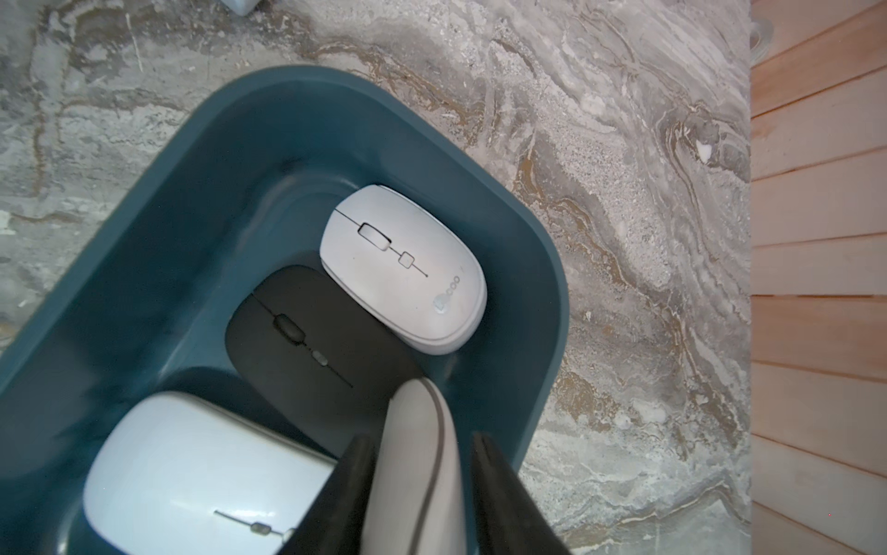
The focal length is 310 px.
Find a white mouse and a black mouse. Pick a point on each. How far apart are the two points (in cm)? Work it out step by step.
White mouse: pixel (403, 268), depth ~ 15.8 cm
Black mouse: pixel (311, 345), depth ~ 14.6 cm
Difference across the image ~ 5.4 cm
Depth difference = 15.8 - 14.6 = 1.2 cm
Total distance = sqrt(difference across the image**2 + depth difference**2) = sqrt(5.4**2 + 1.2**2) = 5.5 cm
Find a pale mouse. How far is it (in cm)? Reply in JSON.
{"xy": [191, 471], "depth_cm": 12.6}
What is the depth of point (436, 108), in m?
0.200
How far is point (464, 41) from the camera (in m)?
0.208
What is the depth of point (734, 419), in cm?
28.3
